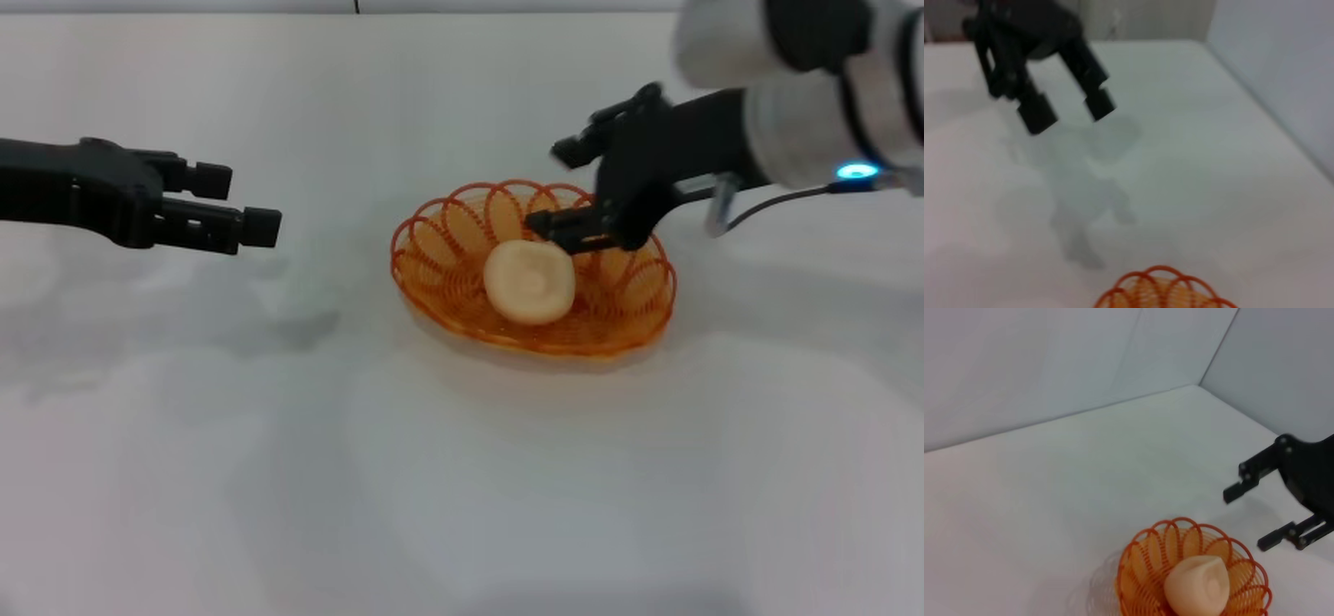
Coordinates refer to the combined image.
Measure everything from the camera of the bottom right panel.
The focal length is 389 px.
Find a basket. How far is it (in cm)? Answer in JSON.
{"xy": [1142, 560], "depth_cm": 37.8}
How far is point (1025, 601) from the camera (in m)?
0.334
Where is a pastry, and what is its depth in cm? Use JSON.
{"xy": [1199, 587], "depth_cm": 34.4}
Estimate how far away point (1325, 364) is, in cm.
79.3
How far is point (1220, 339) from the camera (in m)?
0.882
